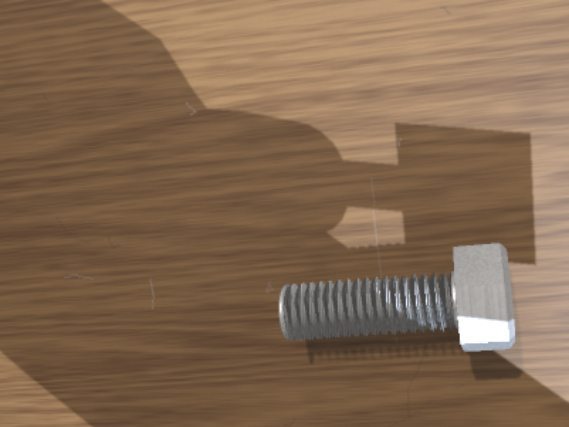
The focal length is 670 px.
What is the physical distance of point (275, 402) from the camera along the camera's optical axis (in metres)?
0.21

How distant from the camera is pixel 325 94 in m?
0.18

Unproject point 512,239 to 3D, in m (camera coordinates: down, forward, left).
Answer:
(0.007, 0.177, -0.062)

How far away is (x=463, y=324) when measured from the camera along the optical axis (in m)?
0.16

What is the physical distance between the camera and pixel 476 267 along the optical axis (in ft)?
0.53

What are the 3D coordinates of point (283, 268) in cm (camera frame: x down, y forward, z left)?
(1.6, 19.7, 0.0)

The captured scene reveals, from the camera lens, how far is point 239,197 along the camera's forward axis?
0.20 m

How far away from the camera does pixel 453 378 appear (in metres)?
0.19

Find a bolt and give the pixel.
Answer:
(412, 302)

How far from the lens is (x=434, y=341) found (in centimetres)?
18.9

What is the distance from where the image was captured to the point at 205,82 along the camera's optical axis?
0.632 ft
